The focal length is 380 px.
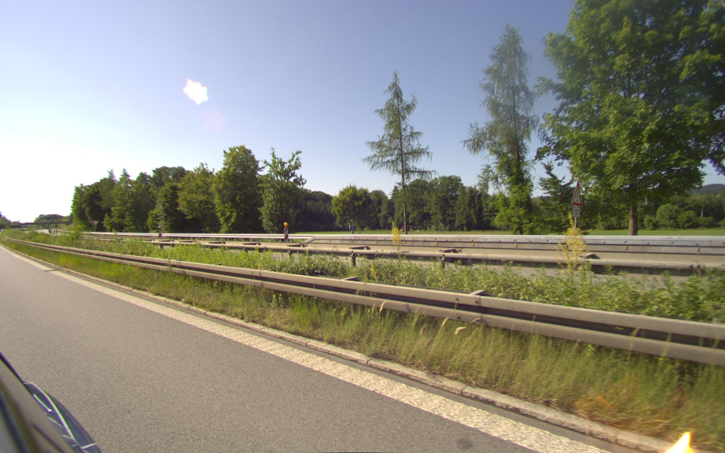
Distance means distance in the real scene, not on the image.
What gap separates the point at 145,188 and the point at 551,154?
64.5 meters

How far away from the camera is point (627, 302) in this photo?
11.7ft

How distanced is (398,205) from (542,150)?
8759 mm

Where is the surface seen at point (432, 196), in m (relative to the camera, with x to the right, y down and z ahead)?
(5.00, -1.88, 24.88)

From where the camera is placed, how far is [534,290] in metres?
4.09

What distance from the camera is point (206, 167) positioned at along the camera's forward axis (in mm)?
46910

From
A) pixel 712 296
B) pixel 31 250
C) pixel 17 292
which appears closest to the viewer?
pixel 712 296

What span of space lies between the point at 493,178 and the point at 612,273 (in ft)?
53.5

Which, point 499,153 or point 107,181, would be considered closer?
point 499,153

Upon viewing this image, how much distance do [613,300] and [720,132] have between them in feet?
51.9

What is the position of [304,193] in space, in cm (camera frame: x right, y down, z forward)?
(-483, -279, 3439)

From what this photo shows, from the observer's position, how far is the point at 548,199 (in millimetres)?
21181

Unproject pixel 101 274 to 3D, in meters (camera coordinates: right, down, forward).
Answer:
(-7.80, 1.47, 11.52)

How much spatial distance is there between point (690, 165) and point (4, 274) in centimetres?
2796

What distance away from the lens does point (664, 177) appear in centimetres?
1478

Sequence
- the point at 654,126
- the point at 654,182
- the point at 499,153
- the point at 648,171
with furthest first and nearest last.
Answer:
1. the point at 499,153
2. the point at 648,171
3. the point at 654,182
4. the point at 654,126

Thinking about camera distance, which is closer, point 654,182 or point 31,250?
point 654,182

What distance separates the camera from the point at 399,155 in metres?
24.9

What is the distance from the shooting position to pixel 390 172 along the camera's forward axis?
24.6m

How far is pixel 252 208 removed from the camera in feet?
120

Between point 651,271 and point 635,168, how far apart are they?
11.9 m

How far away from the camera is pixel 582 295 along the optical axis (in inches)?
159

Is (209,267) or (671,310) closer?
(671,310)
